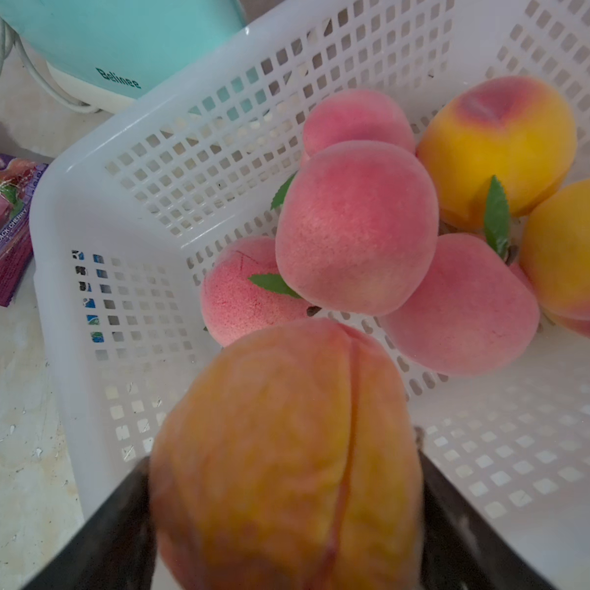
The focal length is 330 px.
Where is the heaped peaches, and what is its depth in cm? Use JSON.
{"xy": [354, 226], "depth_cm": 13.4}
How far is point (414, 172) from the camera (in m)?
0.14
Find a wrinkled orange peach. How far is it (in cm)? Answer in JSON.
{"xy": [278, 409], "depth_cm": 7.4}
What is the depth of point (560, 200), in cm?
16.8
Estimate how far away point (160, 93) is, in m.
0.20
